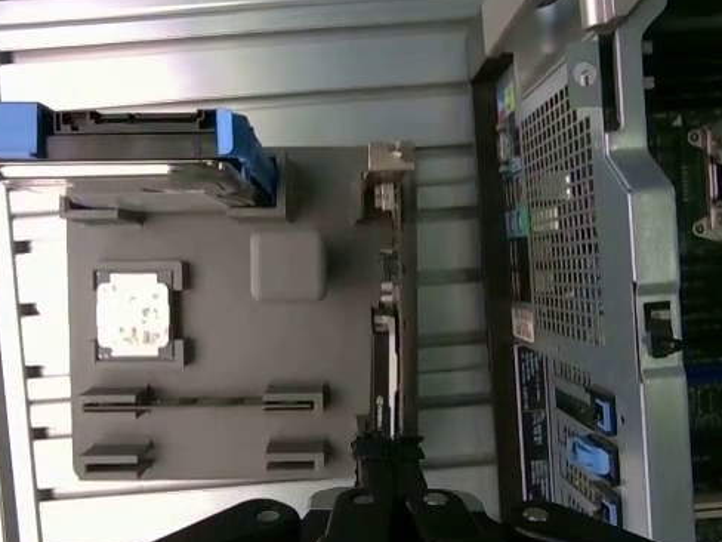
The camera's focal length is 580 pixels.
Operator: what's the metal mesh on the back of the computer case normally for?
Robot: letting air through for cooling
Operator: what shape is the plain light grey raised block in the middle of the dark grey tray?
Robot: it's a square with rounded corners.
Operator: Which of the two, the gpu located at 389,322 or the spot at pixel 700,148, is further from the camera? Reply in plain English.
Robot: I'd go with the spot at pixel 700,148.
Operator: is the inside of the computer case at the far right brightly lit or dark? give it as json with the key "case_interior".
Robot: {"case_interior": "dark"}
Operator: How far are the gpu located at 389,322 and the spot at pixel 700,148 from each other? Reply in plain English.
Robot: It's about 23 cm.
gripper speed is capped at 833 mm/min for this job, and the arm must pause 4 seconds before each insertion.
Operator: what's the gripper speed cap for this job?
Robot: the gripper speed is capped at 833 mm/min.
